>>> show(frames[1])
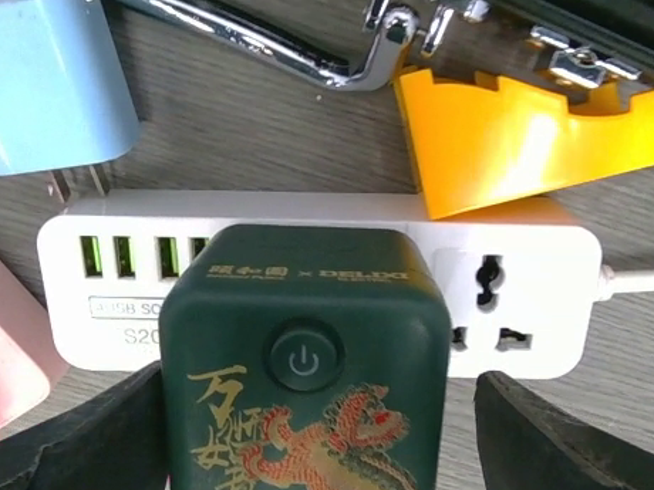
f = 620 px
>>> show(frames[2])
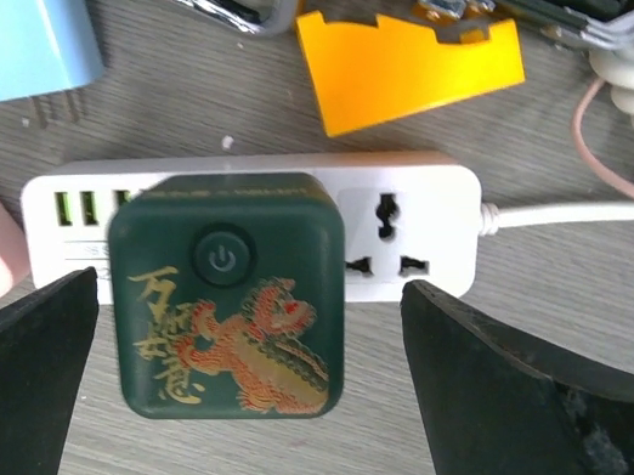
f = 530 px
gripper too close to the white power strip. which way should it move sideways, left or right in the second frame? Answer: Left
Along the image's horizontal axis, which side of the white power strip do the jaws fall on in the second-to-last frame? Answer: Right
